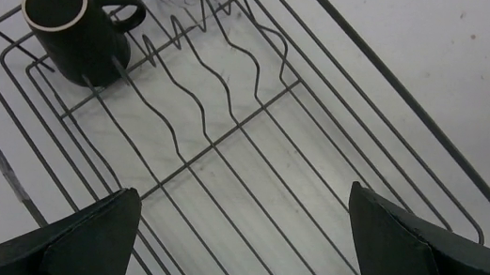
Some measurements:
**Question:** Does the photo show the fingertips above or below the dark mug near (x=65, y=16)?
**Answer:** In the photo, the fingertips are below the dark mug near (x=65, y=16).

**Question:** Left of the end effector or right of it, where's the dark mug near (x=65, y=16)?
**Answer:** Easy: left.

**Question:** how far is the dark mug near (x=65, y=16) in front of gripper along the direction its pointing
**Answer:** I'd say 186 mm.

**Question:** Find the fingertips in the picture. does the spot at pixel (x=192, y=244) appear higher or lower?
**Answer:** In the picture, the spot at pixel (x=192, y=244) appears lower than the fingertips.

